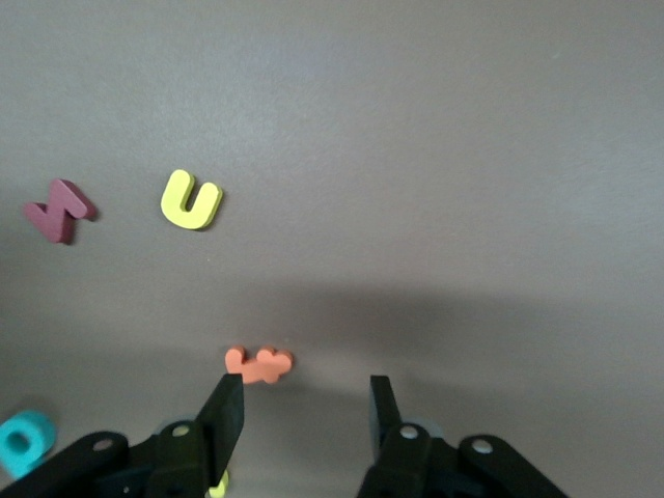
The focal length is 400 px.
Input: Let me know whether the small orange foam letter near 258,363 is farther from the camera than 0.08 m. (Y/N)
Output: Y
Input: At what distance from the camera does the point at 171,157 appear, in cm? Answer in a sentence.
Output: The distance from the camera to the point at 171,157 is 19 cm.
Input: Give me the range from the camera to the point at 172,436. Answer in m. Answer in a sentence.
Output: The camera is separated from the point at 172,436 by 0.11 m.
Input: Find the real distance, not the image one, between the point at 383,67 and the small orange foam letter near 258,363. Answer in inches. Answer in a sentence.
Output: As the crow flies, the point at 383,67 to the small orange foam letter near 258,363 is 6 in.
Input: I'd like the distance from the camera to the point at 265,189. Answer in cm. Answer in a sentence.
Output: Looking through the camera, the point at 265,189 is about 19 cm away.
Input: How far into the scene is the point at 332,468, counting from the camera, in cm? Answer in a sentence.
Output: The point at 332,468 appears at a camera distance of 21 cm.
